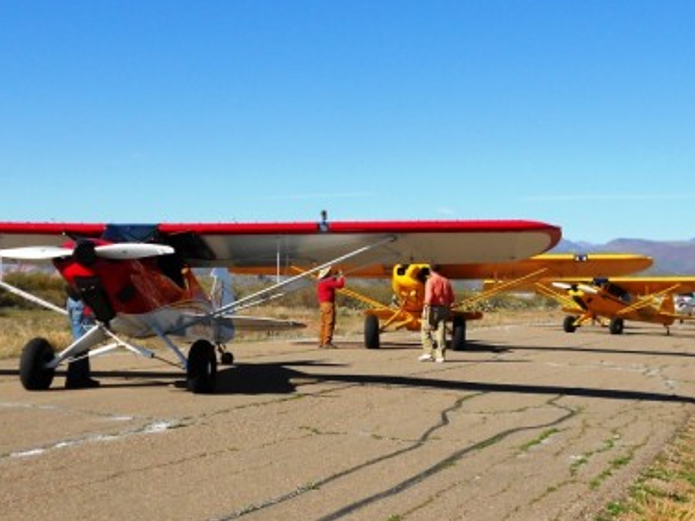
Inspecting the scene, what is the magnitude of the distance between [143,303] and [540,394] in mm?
5792

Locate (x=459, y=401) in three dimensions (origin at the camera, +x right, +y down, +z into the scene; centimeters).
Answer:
(146, 186, 1131)

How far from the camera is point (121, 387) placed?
12007 mm

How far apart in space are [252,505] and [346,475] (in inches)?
45.1

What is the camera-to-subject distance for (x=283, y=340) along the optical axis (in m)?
23.9

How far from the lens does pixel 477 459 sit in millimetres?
7421

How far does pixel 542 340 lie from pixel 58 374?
17.4m

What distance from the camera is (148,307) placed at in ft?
38.4

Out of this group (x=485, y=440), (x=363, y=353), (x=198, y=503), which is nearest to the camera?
(x=198, y=503)

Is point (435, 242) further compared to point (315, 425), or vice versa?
point (435, 242)

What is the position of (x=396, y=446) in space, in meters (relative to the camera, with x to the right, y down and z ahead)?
(0.45, 1.70, 7.86)

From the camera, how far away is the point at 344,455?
732cm

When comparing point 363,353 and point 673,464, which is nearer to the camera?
point 673,464

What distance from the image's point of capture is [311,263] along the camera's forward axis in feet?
49.9

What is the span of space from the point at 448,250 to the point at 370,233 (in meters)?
1.42

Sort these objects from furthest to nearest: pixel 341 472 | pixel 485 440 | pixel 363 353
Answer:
pixel 363 353, pixel 485 440, pixel 341 472

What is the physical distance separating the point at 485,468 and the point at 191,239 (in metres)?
7.23

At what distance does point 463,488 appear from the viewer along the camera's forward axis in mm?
6248

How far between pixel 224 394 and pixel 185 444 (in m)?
3.78

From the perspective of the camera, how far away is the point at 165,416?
9.24 meters

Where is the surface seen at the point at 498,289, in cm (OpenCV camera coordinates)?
(449, 86, 2583)

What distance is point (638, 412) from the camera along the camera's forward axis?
1108 cm
